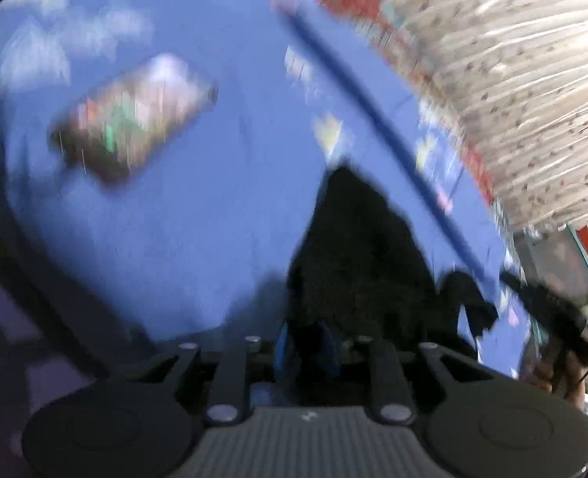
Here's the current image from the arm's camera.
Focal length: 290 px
pixel of the blurred smartphone = <136, 116>
blue patterned bedsheet (x, y) = <183, 222>
nearer to lens (the surface at <89, 323> / the surface at <226, 332>) = surface at <89, 323>
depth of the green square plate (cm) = No green square plate visible
the surface at <162, 467> distance to camera (cm) = 3.7
